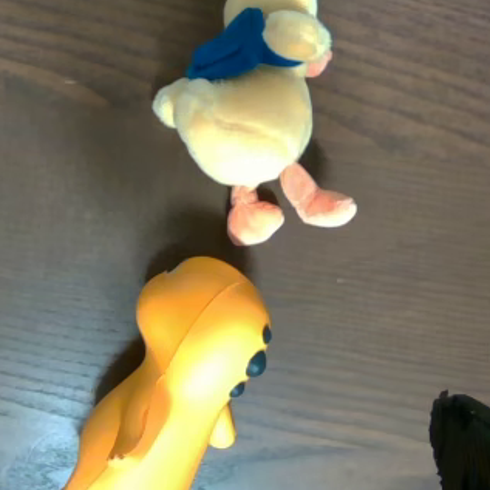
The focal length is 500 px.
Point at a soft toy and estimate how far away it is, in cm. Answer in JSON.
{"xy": [238, 105], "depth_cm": 23.1}
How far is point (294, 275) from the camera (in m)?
0.297
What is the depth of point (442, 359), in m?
0.308
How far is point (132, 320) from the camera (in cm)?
28.6
